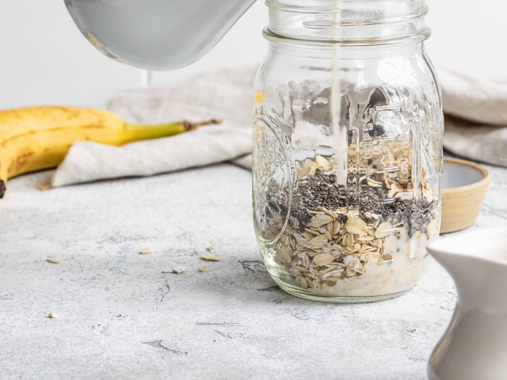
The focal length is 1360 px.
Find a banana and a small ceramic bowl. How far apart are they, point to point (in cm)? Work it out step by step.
Banana: at (25, 147), depth ≈ 74.0 cm
Small ceramic bowl: at (461, 194), depth ≈ 63.2 cm
Offset in the image plane ≈ 21.7 cm
Depth offset = 74.0 - 63.2 = 10.8 cm
Straight-line distance = sqrt(offset in the image plane^2 + depth offset^2) = sqrt(21.7^2 + 10.8^2) = 24.2 cm
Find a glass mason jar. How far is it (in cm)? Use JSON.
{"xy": [346, 142], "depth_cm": 57.0}
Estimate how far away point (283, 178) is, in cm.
57.2
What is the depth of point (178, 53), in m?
0.551
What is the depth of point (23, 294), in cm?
58.2
